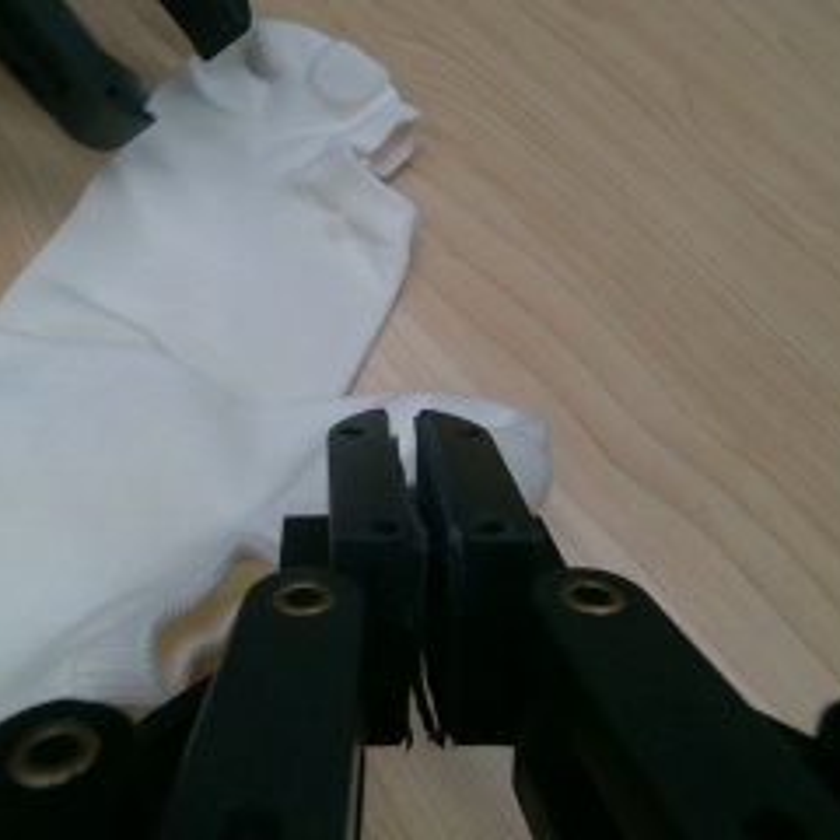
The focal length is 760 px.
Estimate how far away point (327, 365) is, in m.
0.183
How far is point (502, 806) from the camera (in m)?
0.140
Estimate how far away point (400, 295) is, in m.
0.198
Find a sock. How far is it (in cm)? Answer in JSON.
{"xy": [222, 260], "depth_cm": 19.3}
